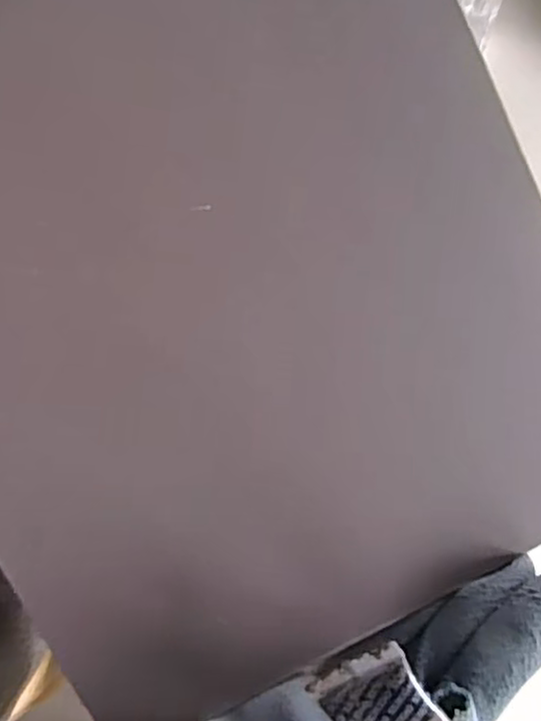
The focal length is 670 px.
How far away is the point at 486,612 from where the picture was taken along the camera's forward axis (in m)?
0.217

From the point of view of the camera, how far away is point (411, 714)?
18.0cm

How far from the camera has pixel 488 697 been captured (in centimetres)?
20.9

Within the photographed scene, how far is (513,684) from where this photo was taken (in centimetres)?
20.7
